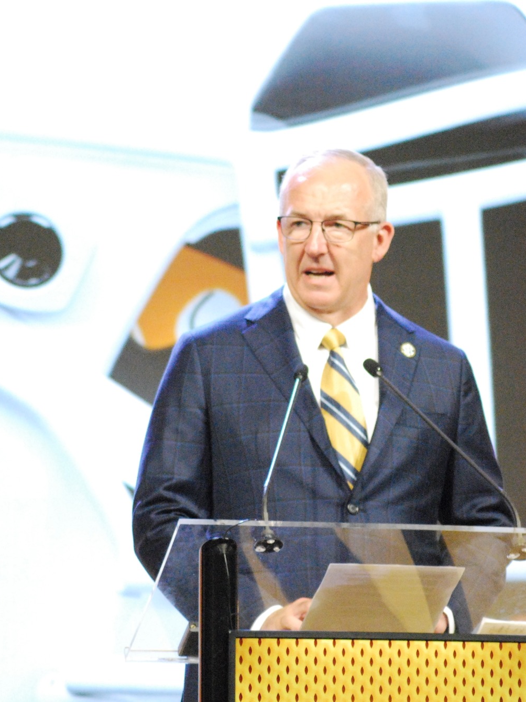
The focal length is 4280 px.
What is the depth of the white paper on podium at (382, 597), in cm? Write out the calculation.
Opposite edges: (302, 628), (463, 568)
True span ≈ 22.1 cm
Span in the image = √((463 - 302)² + (628 - 568)²) = 172 px
Depth = focal length · true span / span in the image = 4280 · 22.1 / 172 = 549.9 cm
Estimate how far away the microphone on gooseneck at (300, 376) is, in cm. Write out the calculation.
Opposite edges: (295, 372), (266, 552)
True span ≈ 23.4 cm
Span in the image = √((295 - 266)² + (552 - 372)²) = 182 px
Depth = focal length · true span / span in the image = 4280 · 23.4 / 182 = 550.3 cm
